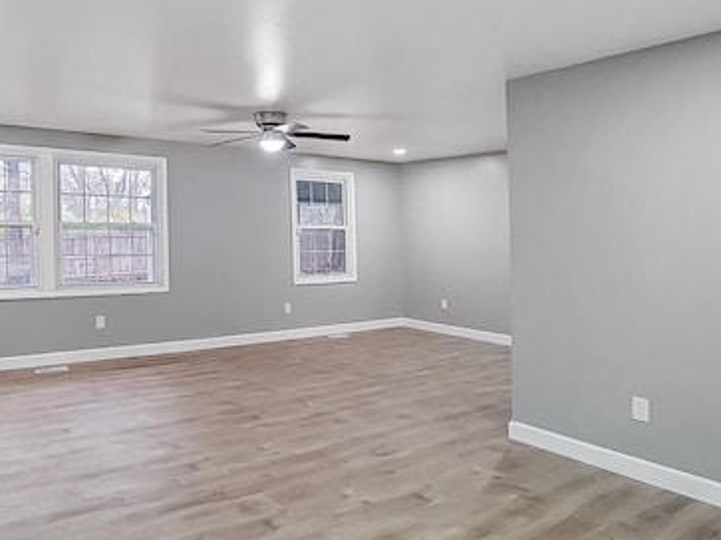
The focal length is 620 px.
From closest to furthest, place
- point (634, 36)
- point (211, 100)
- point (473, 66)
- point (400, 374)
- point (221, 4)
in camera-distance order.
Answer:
point (221, 4) → point (634, 36) → point (473, 66) → point (211, 100) → point (400, 374)

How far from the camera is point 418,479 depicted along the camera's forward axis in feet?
11.3

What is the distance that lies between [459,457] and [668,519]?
109 centimetres

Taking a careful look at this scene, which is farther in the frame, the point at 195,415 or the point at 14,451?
the point at 195,415

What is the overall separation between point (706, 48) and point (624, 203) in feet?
2.84

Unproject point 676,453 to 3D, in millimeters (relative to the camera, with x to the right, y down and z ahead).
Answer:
(1626, 946, 3486)

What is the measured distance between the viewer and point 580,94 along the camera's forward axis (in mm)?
3770

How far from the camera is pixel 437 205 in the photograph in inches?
339

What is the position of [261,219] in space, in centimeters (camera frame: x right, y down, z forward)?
(-126, -64, 762)

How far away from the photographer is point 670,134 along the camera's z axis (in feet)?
11.1

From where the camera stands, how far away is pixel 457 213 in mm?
8346

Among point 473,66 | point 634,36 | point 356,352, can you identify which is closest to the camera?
point 634,36

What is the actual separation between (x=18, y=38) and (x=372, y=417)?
131 inches

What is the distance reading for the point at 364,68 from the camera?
155 inches

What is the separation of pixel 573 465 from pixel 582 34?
94.3 inches

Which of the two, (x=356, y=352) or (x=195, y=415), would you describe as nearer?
(x=195, y=415)

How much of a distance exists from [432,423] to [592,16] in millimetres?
2767

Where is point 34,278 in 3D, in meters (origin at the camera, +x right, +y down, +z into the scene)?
(-3.29, 0.09, 5.93)

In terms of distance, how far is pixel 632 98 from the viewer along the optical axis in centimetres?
354

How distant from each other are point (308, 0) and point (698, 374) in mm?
2685

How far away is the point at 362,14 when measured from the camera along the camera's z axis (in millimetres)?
2923

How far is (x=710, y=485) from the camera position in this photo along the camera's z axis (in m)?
3.35

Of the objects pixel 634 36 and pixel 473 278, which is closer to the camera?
pixel 634 36
